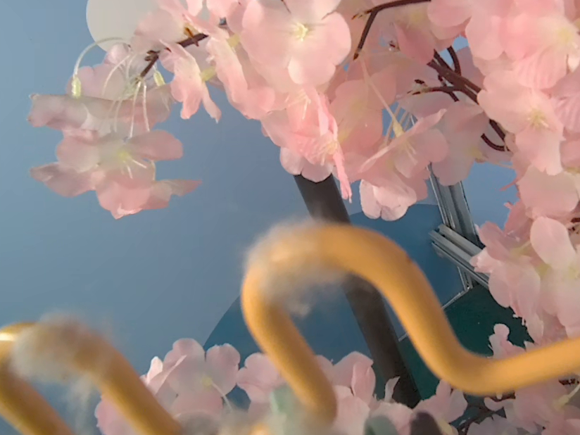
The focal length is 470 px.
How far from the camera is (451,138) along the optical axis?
20.5cm

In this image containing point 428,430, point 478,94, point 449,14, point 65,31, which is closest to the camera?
point 428,430

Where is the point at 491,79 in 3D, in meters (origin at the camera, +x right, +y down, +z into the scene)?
(0.080, -0.051, 0.175)

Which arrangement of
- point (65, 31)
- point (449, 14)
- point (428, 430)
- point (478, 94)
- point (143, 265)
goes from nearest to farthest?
point (428, 430)
point (449, 14)
point (478, 94)
point (65, 31)
point (143, 265)

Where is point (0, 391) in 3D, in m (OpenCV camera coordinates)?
(-0.056, 0.031, 0.103)

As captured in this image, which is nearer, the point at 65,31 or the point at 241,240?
the point at 65,31

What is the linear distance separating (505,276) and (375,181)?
7.7cm

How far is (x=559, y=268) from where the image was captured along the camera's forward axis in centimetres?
18.3

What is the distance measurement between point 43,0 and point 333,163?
48.9cm

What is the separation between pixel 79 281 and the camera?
25.52 inches

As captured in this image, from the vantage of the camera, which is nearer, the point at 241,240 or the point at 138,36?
the point at 138,36

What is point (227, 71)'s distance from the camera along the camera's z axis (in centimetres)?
18.5

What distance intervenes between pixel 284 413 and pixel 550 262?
14.5 cm

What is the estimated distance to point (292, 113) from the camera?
0.19 m

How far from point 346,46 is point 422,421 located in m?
0.11

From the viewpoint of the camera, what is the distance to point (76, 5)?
543 mm

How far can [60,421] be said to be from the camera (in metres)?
0.11

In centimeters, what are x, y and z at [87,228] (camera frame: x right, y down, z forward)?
(-25.0, 0.9, 62.8)

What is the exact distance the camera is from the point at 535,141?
0.17 m

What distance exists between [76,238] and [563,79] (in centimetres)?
60.4

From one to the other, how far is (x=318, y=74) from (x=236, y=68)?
0.04 m

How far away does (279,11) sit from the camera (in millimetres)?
168

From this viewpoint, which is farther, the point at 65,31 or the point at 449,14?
the point at 65,31
